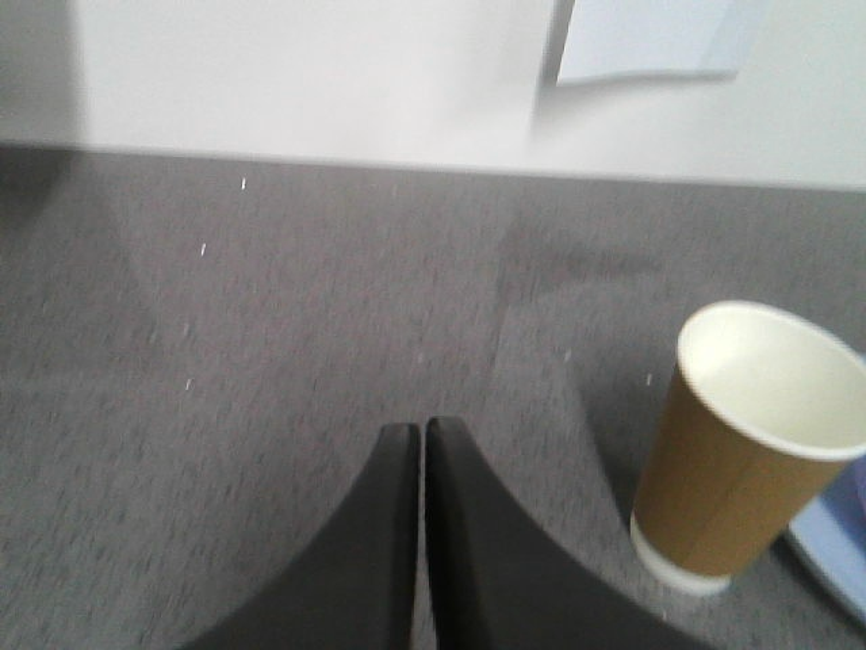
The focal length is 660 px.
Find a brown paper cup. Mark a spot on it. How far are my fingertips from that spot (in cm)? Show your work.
Where the fingertips would meet: at (419, 460), depth ≈ 12.0 cm
Brown paper cup: at (765, 409), depth ≈ 34.8 cm
Ahead = object depth - fingertip depth = 34.8 - 12.0 = 22.8 cm
Right of the fingertips ≈ 18.0 cm
Down from the fingertips ≈ 3.0 cm
Distance = √(ahead² + right² + down²) = √(22.8² + 18.0² + 3.0²) = 29.2 cm
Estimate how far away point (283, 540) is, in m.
0.35
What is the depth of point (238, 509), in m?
0.36
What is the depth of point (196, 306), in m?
0.49
